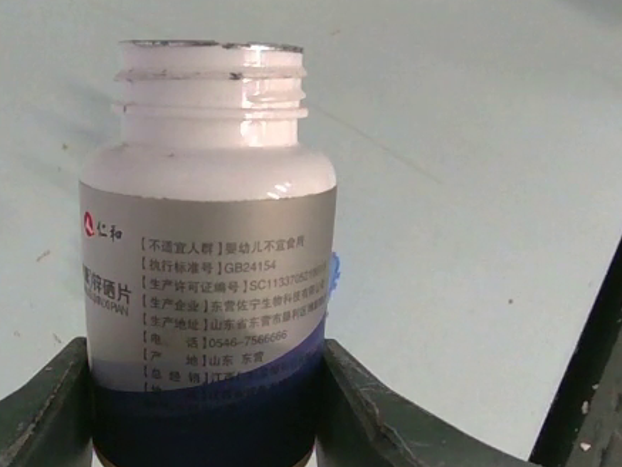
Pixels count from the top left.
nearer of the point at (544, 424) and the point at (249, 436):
the point at (249, 436)
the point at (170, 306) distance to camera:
10 cm
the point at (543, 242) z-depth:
32 cm
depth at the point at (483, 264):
31 cm
